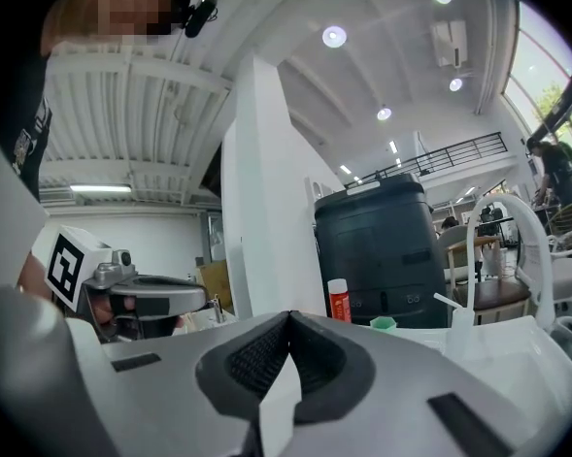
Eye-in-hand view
Question: If I'm looking through this camera, how far away is the cup located at (382, 323), in centimetres? No need to be exact. Just the number.
Answer: 31

Question: I want the one farther from the camera, pixel (353, 291) or the bottle located at (340, 300).
Answer: pixel (353, 291)

Question: Pixel (271, 274) or pixel (353, 156), which one's closer?
Answer: pixel (271, 274)

Question: Please report the distance between the lens and pixel (295, 102). [centimetres] No need to be exact. Just the number.
Answer: 350

Question: Give the depth of pixel (219, 192) relative to the camera. [centimetres] No need to be exact. Just the number.
Answer: 273

Question: Which of pixel (237, 300) and pixel (415, 220) is at the front, depth-wise?
Answer: pixel (415, 220)

Question: Using depth, how far is the cup located at (382, 323) from pixel (219, 192), in centimetres? No need to be exact. Just the number.
Answer: 304

